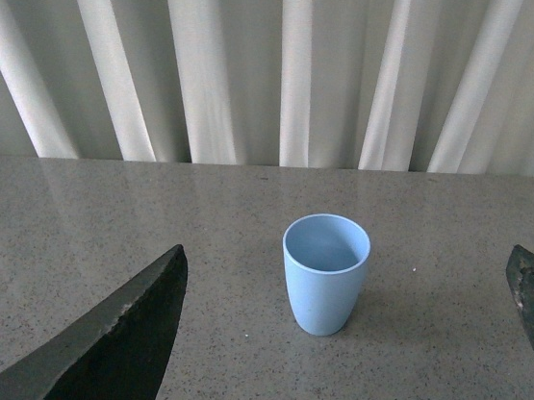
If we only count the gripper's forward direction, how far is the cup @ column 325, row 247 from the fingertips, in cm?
Around 23.0 cm forward.
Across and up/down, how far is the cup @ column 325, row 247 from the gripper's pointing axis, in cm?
It's 1.0 cm right and 19.0 cm down in the gripper's frame.
